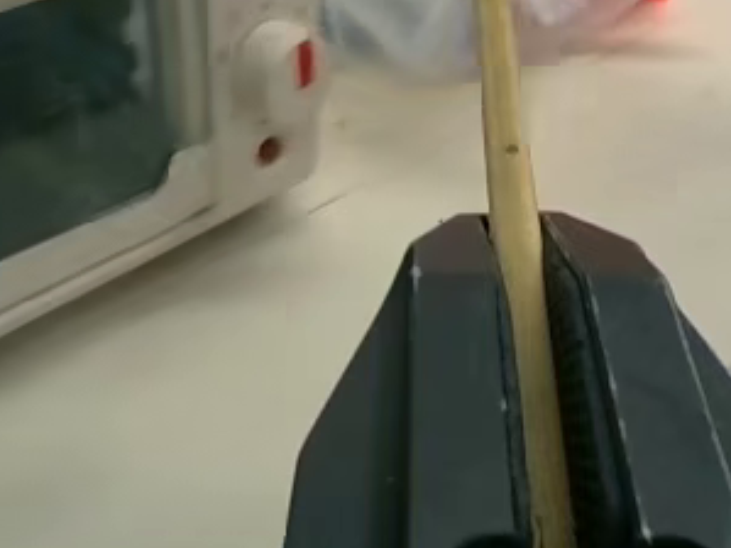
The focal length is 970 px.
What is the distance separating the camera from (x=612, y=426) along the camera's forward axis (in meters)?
0.065

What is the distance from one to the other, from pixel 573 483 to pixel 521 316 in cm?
1.5

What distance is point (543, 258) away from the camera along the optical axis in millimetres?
84

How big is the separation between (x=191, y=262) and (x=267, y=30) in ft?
0.353

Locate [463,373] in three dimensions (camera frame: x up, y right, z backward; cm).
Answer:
(-0.7, 0.7, -6.8)

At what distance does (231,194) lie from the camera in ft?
1.198

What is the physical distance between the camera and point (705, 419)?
6.6cm

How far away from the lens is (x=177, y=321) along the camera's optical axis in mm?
364

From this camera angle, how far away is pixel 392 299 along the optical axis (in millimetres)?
78

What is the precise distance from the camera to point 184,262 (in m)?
0.390

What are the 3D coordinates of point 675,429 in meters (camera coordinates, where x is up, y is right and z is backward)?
(-0.011, 0.021, -0.065)

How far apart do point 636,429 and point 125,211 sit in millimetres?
287

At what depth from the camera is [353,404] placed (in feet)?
0.233

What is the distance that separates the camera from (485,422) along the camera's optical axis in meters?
0.065

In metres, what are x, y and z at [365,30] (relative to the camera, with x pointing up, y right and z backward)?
(0.130, -0.002, -0.506)
